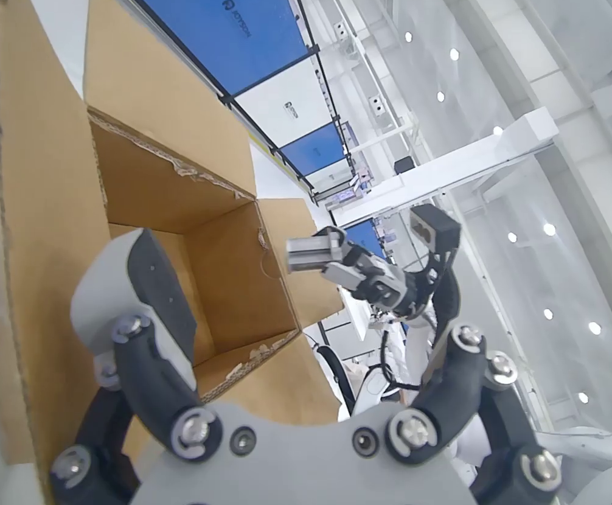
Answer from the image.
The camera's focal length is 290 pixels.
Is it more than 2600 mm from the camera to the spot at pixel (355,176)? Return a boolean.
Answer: true
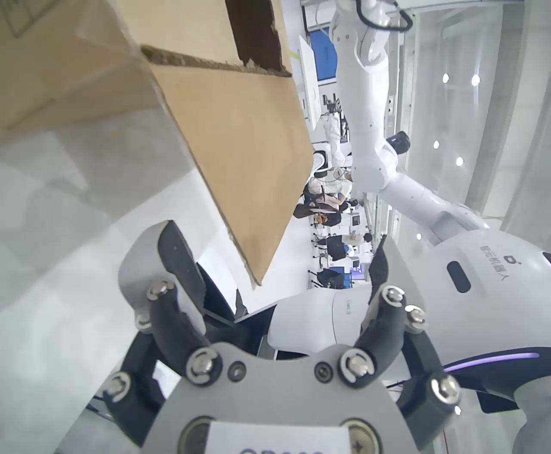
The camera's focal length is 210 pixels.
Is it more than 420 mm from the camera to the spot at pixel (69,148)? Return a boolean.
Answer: false
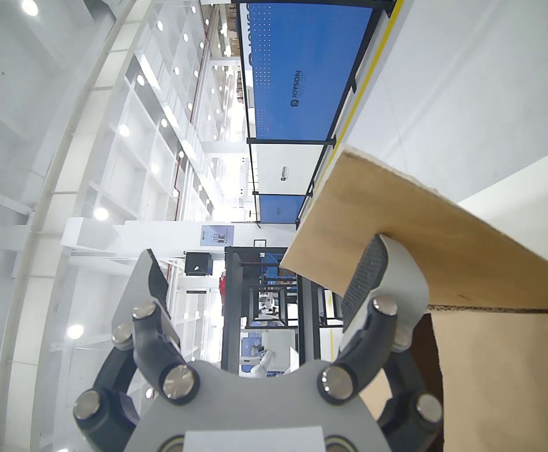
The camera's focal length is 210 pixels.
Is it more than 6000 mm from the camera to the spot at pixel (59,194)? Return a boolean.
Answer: false
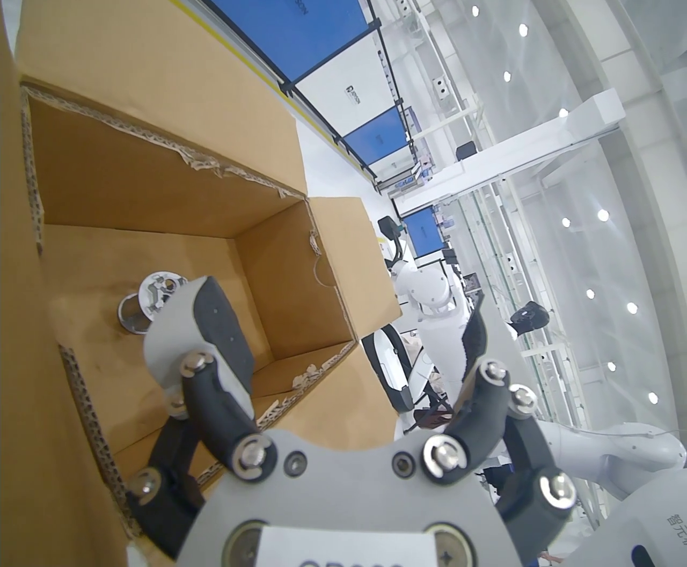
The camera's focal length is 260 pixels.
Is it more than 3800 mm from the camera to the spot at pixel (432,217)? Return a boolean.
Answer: true
